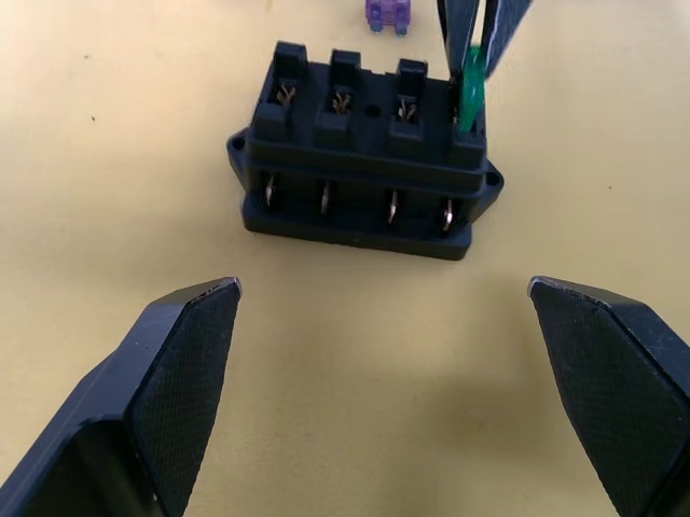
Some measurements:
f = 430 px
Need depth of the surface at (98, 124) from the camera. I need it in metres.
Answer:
0.135 m
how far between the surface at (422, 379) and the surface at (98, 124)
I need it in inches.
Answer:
4.9 in
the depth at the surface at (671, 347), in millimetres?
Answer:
65 mm
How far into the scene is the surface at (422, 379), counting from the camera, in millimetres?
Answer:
101 mm
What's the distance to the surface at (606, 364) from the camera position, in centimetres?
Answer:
7.2 cm
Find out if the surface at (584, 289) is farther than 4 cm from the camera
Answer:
yes
